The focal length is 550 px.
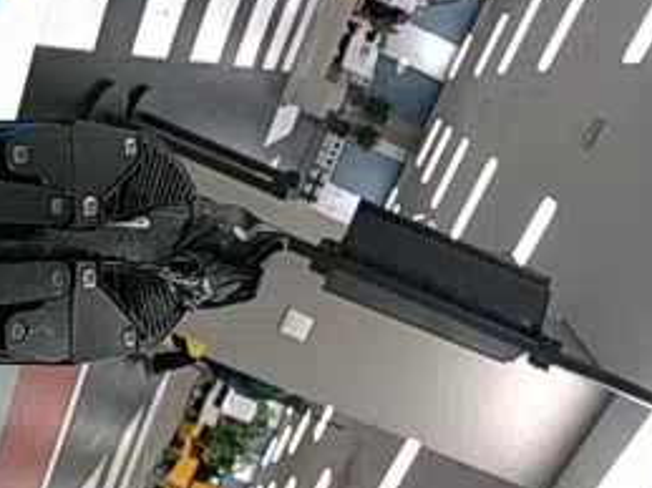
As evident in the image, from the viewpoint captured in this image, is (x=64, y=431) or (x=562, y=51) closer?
(x=64, y=431)

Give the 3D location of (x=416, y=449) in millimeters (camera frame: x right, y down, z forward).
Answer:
(810, 1822, 4781)

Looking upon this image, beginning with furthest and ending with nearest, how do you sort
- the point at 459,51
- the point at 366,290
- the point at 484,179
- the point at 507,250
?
the point at 459,51
the point at 484,179
the point at 507,250
the point at 366,290

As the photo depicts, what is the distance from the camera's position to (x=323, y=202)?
11787mm

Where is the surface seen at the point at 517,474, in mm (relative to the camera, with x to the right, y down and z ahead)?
(942, 1135, 2605)

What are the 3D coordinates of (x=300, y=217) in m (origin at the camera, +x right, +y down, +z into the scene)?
(-0.115, -0.128, 2.638)

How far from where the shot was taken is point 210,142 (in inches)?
102.32

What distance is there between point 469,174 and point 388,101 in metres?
4.984

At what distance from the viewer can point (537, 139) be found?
196.65 inches

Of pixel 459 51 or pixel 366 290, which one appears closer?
pixel 366 290

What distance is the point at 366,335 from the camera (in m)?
2.493

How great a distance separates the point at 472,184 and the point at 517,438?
178.76 inches

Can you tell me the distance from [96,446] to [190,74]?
3.610 metres

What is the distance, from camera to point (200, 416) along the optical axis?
931.3 centimetres

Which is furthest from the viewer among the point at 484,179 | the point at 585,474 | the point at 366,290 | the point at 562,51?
the point at 484,179

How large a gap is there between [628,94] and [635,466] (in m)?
2.575

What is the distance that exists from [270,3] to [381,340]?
279.5cm

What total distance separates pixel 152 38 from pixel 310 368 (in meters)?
1.675

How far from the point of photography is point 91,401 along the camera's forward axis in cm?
432.4

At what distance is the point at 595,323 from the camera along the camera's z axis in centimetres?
286.2

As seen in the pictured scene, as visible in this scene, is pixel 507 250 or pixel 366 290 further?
pixel 507 250

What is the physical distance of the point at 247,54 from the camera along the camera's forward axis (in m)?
4.067

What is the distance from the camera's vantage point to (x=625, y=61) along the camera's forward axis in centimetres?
381.2
